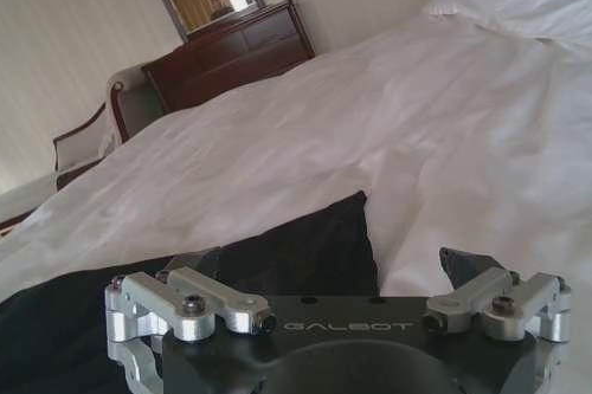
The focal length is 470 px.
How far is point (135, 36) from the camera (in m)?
3.66
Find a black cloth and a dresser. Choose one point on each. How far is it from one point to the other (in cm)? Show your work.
Black cloth: pixel (29, 366), depth: about 38.9 cm
Dresser: pixel (250, 49), depth: about 320.3 cm
Offset in the image plane: about 90.0 cm
Depth offset = 320.3 - 38.9 = 281.4 cm
Total distance = sqrt(offset in the image plane^2 + depth offset^2) = sqrt(90.0^2 + 281.4^2) = 295.4 cm
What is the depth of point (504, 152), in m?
0.40
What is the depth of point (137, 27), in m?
3.64
